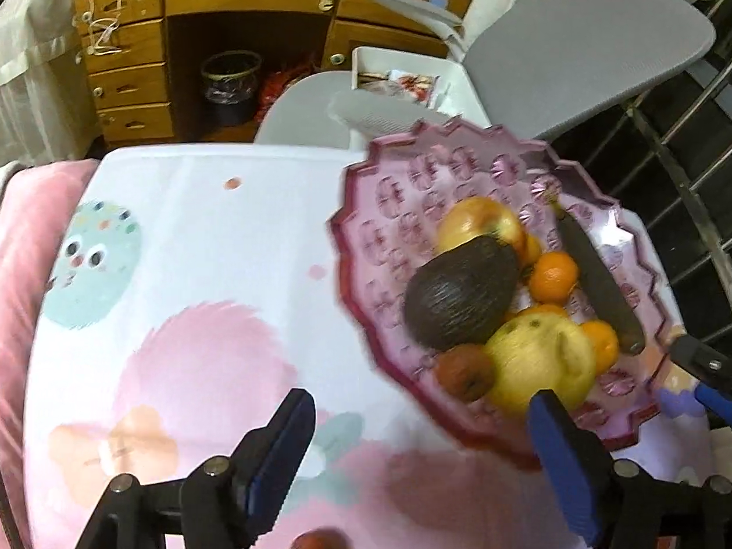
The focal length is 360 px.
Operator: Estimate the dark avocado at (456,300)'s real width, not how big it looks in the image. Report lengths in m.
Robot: Looks like 0.072 meters.
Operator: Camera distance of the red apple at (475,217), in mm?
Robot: Close to 240 millimeters.
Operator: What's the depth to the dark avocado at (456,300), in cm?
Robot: The dark avocado at (456,300) sits about 18.8 centimeters away.
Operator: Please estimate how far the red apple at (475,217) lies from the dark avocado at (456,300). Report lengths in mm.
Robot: Roughly 81 millimeters.
